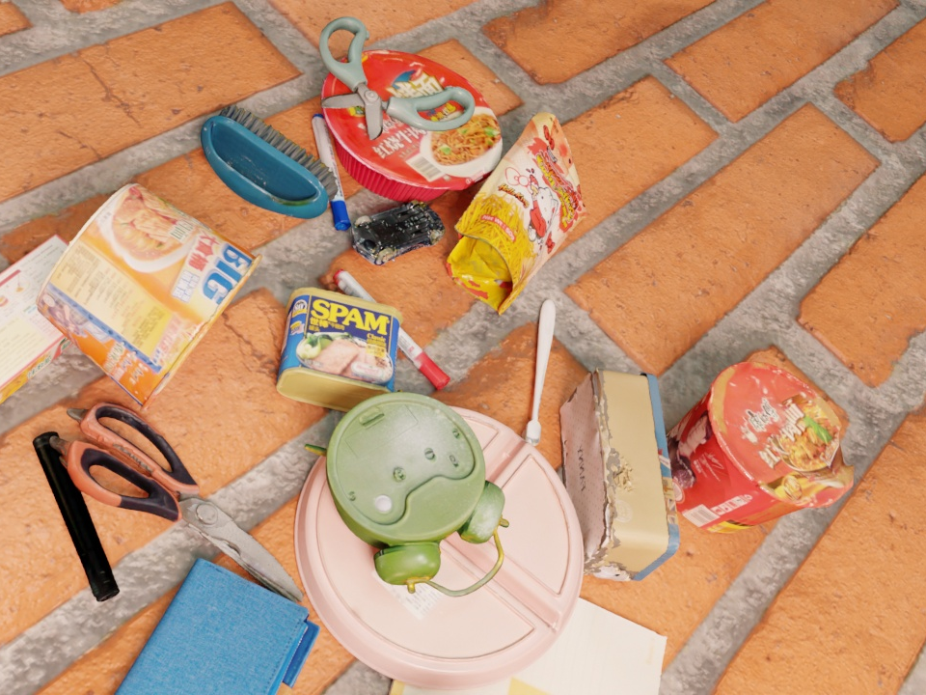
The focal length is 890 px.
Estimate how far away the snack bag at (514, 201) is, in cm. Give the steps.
Edges: (565, 135), (456, 282)
Real span parallel to the image plane ≈ 18.5 cm
Apparent span = √((565 − 456)² + (282 − 135)²) = 183 px
Depth = focal length × real span / apparent span = 890 × 18.5 / 183 = 90.0 cm
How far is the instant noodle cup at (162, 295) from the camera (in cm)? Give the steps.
Edges: (192, 217), (84, 354)
Real span parallel to the image plane ≈ 13.1 cm
Apparent span = √((192 − 84)² + (354 − 217)²) = 174 px
Depth = focal length × real span / apparent span = 890 × 13.1 / 174 = 67.0 cm
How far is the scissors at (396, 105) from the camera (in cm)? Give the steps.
Edges: (322, 30), (464, 123)
Real span parallel to the image plane ≈ 17.2 cm
Apparent span = √((464 − 322)² + (123 − 30)²) = 170 px
Depth = focal length × real span / apparent span = 890 × 17.2 / 170 = 90.0 cm
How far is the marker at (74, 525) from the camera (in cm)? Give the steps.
Edges: (42, 433), (109, 598)
Real span parallel to the image plane ≈ 12.9 cm
Apparent span = √((109 − 42)² + (598 − 433)²) = 178 px
Depth = focal length × real span / apparent span = 890 × 12.9 / 178 = 64.5 cm
